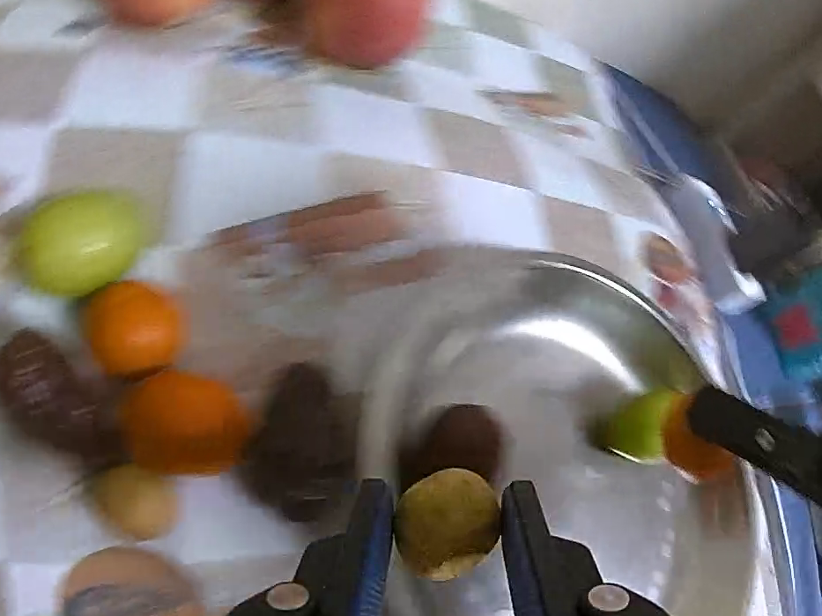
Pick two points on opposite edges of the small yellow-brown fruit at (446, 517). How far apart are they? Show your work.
Actual span ≈ 2.6 cm
Edge pixels: (445, 469), (449, 581)
Apparent span = sqrt((449 - 445)^2 + (581 - 469)^2) = 112 px
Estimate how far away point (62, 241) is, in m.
0.146
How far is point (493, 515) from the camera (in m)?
0.118
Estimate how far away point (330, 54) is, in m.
0.283
